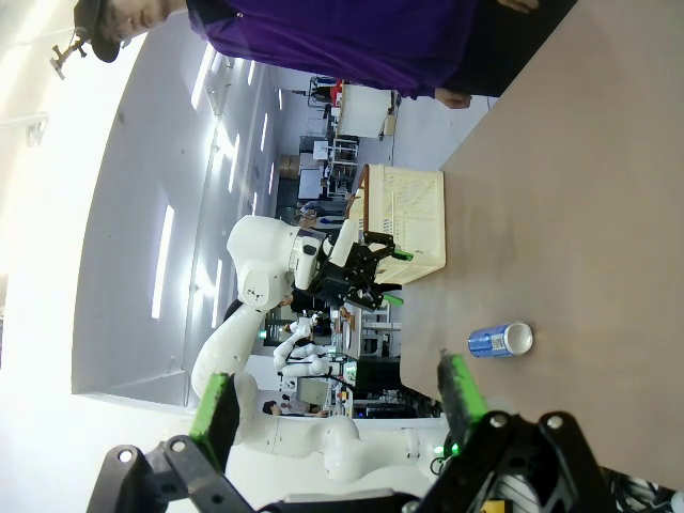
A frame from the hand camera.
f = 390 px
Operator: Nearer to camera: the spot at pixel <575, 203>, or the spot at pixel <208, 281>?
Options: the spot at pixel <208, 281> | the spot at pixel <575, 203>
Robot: the spot at pixel <575, 203>
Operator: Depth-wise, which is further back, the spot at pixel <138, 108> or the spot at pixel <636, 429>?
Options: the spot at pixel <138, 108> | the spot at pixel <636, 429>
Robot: the spot at pixel <138, 108>
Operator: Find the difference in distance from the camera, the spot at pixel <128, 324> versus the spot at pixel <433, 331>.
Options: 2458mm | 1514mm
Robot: 1514mm
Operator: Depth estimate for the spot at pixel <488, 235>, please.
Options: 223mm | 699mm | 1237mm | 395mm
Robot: 699mm
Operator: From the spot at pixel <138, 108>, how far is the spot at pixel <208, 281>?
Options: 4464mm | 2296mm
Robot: 2296mm
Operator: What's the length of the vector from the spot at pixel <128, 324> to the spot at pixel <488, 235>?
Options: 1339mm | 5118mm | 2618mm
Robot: 2618mm
